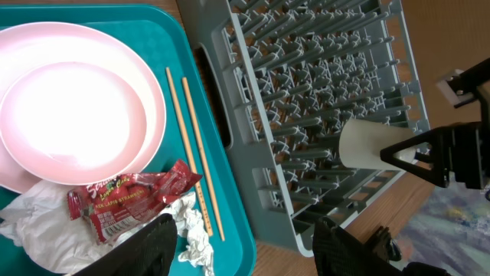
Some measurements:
**Question:** How far forward must the end effector still travel before its fingertips draw level with the shiny red snack wrapper near <118, 203>? Roughly is fine. Write numbers in words.
**Answer:** Thirteen centimetres

**Question:** which way to nudge the arm for the shiny red snack wrapper near <118, 203>, left or right
**Answer:** Left

**Question:** To get my fingers lined up with the teal tray near <138, 24>, which way and how far do I move sideways? Roughly is fine. Write numbers in words.
**Answer:** Fourteen centimetres to the left

**Question:** how far the white tissue near <57, 241> from gripper fingers
Roughly is fine. Write numbers in words.
**Answer:** Twenty-two centimetres

**Question:** In the gripper's frame of reference, is the teal tray near <138, 24> up or down from the jaws' axis, and how much? Roughly is fine. Write numbers in words.
**Answer:** Six centimetres up

**Question:** How far past the fingertips, in the pointing direction, is the teal tray near <138, 24>? Roughly is fine. Write numbers in words.
**Answer:** Twenty-nine centimetres

